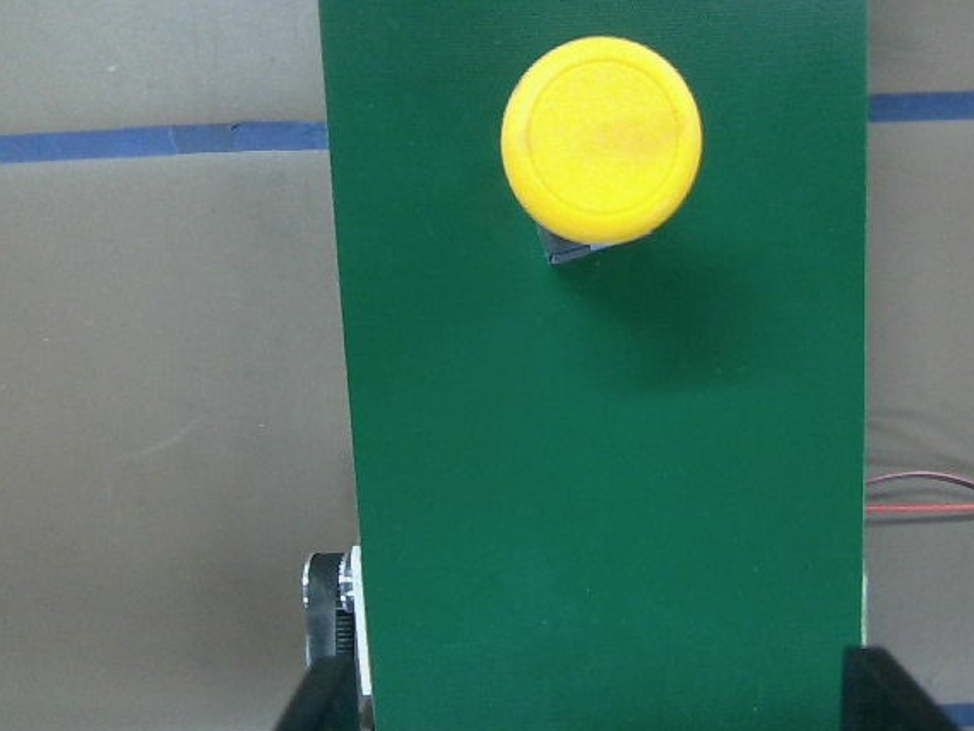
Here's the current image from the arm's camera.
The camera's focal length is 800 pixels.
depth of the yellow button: 15 centimetres
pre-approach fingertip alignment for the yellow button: Right 0 centimetres, then up 10 centimetres
